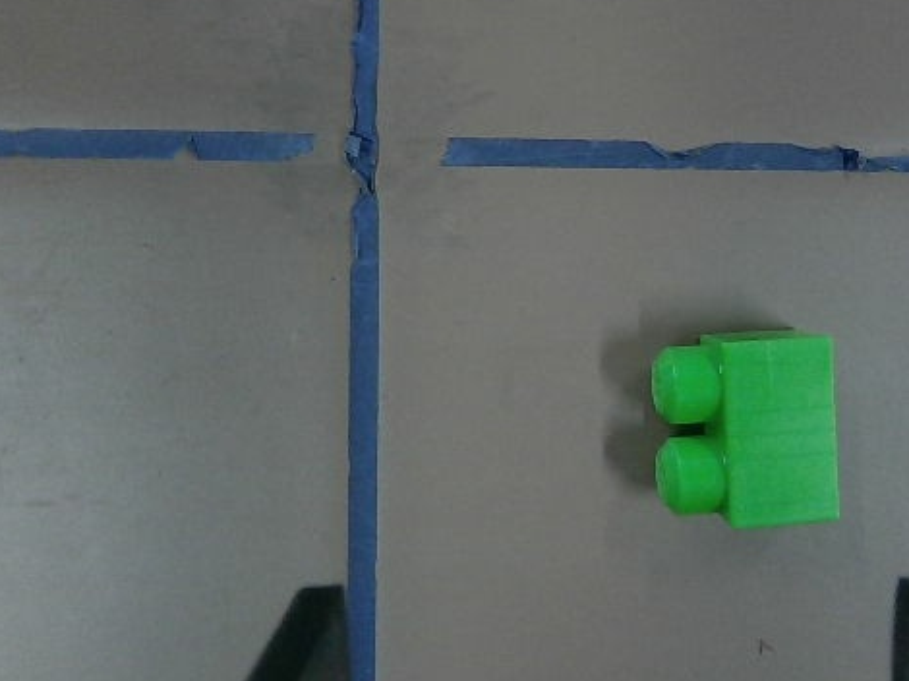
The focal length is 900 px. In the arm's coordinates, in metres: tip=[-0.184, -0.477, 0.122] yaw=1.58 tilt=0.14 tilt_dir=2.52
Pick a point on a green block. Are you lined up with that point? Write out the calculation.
Green block: at (759, 387)
Where the gripper would land: (546, 443)
Error right in the image ≈ 0.068 m
Error up in the image ≈ 0.021 m
Image right, in the arm's axes = (cos(yaw), sin(yaw)) = (cos(1.58), sin(1.58)) = (-0.009, 1.000)
Image up, in the arm's axes = (-sin(yaw), cos(yaw)) = (-1.000, -0.009)
Move = error right * image right + error up * image up = 0.068 * (-0.009, 1.000) + 0.021 * (-1.000, -0.009) = (-0.022, 0.068) m
New position = tip + move = (-0.184, -0.477) + (-0.022, 0.068) = (-0.206, -0.409) m
Distance to move = sqrt((-0.022)^2 + 0.068^2) = 0.071 m
Lined up (within 0.02 m)? 0.071 >= 0.02, so no
